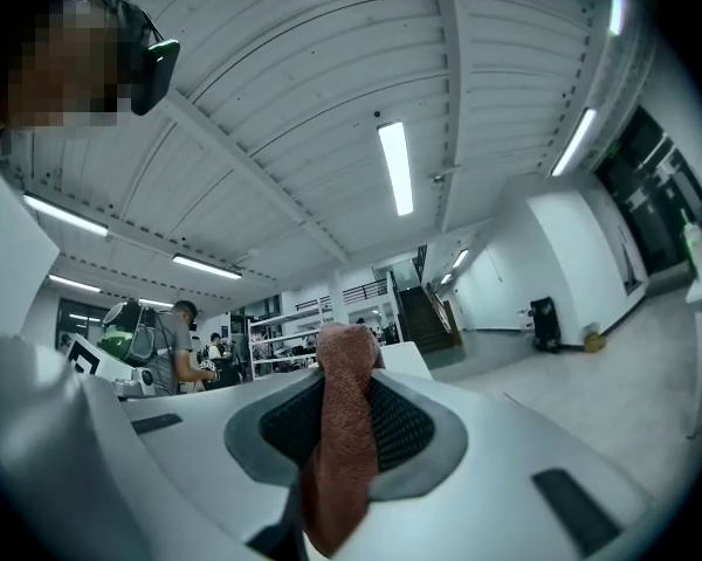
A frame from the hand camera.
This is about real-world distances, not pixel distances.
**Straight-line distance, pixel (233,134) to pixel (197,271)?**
Roughly 2.92 m.

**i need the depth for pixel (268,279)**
Its depth is about 3.99 m.

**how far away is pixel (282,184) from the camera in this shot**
Close to 1.82 m.

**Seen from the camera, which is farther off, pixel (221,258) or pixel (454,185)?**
That would be pixel (221,258).

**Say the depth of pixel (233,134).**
That's 1.13 m.

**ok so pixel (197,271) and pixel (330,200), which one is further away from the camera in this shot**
Probably pixel (197,271).

